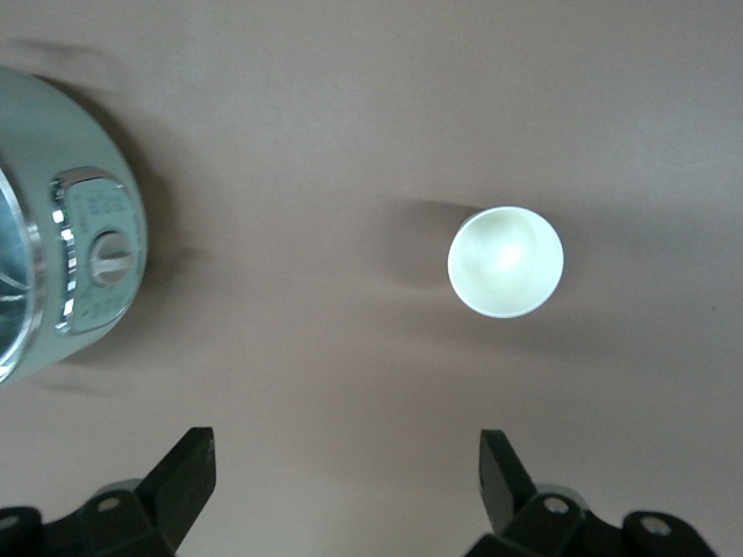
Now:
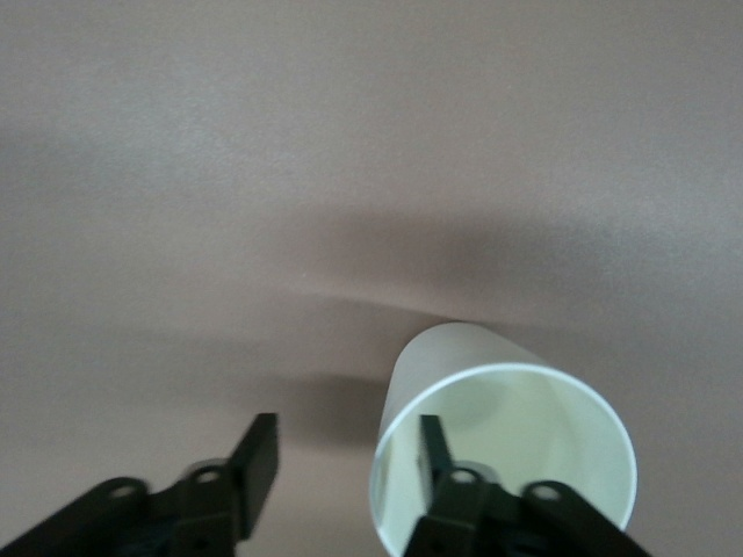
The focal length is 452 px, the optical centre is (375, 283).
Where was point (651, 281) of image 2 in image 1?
[598, 183]
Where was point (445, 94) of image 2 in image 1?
[478, 87]
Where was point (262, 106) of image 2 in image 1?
[383, 100]
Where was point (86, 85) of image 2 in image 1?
[295, 95]
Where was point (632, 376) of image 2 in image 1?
[589, 239]
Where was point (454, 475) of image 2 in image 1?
on the gripper
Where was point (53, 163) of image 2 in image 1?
[279, 136]
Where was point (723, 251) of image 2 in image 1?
[640, 164]
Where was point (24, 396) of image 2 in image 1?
[262, 259]
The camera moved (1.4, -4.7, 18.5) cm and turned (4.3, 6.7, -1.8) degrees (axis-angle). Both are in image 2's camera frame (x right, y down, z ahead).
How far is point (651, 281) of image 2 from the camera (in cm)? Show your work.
Same point in image 1: (598, 183)
Lens distortion: small
Corrected for the turn = (598, 183) rotated by (-4.3, -6.7, 1.8) degrees = (536, 228)
Parallax in x = 536 - 651 = -115 px
Pixels from centre = 536 - 375 = 161 px
Depth = (focal length * move right - pixels from centre * move ahead) / parallax = (452 * 1.4 - 161 * 18.5) / (-115) = (632.8 - 2978.5) / (-115) = -2345.7 / (-115) = 20.4 cm
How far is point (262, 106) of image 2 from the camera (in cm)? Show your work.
Same point in image 1: (383, 100)
Lens distortion: small
Corrected for the turn = (383, 100) rotated by (-4.3, -6.7, 1.8) degrees = (336, 137)
Parallax in x = 336 - 262 = 74 px
Pixels from centre = 336 - 375 = -39 px
Depth = (focal length * move right - pixels from centre * move ahead) / parallax = (452 * 1.4 - (-39) * 18.5) / 74 = (632.8 - (-721.5)) / 74 = 1354.3 / 74 = 18.3 cm
